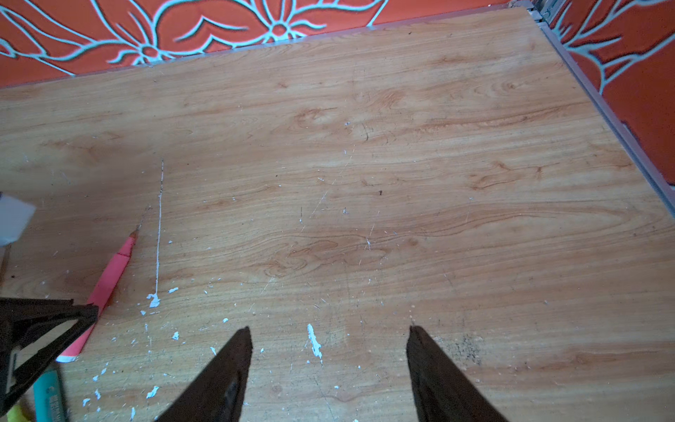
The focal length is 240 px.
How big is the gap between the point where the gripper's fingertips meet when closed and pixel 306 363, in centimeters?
15.1

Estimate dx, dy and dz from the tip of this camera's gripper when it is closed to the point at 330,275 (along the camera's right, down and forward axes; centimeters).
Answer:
(0.2, 1.9, 15.0)

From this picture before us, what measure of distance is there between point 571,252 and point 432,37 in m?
0.33

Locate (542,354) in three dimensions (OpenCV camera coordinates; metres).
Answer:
(0.184, 0.122, 0.204)

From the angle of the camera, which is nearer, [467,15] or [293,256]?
[293,256]

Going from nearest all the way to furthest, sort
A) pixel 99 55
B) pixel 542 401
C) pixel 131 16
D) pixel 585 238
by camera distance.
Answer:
pixel 542 401
pixel 585 238
pixel 131 16
pixel 99 55

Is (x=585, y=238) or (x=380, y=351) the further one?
(x=585, y=238)

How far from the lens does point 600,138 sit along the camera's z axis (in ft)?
0.92

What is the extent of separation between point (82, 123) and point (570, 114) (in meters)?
0.69

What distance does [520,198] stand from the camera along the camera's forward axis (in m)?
0.26

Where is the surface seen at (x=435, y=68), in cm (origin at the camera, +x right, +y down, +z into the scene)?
(15.5, -18.6, 34.5)

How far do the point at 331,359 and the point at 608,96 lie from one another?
0.52m

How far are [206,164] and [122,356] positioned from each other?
21.0 centimetres

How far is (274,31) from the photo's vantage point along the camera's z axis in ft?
1.35

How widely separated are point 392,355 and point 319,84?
1.093 feet

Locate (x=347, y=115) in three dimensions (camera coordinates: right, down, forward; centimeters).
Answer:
(2.5, -11.4, 32.4)

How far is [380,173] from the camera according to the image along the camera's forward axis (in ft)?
0.94

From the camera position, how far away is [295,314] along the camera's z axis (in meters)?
0.23

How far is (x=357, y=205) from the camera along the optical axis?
0.27 metres

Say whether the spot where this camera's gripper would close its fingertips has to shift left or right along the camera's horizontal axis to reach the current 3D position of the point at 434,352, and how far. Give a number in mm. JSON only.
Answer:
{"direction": "right", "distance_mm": 35}

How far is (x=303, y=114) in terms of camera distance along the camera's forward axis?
1.088 ft

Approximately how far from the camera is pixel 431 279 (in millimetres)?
235

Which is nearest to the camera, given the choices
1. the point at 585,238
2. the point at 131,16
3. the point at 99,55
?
the point at 585,238

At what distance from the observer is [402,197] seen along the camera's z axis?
0.890 feet

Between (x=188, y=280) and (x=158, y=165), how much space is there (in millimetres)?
160

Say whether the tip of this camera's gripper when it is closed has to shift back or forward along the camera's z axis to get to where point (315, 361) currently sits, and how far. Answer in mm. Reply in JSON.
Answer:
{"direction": "forward", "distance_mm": 122}

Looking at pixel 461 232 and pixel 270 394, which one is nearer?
pixel 270 394
